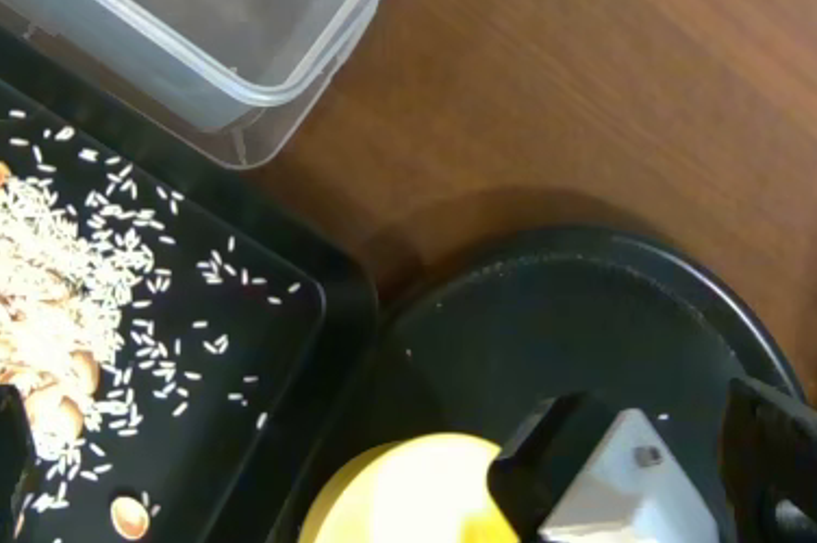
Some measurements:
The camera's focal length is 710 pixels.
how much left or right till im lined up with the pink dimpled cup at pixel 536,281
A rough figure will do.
not in this picture
Gripper-to-small yellow bowl at pixel 400,496 alignment offset, please. A rough figure will do.
right 1 centimetre, down 18 centimetres
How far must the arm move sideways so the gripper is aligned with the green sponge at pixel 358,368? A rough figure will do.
not in the image
Does the shallow black tray at pixel 270,268 lie on the left-hand or right-hand side of the gripper?
left
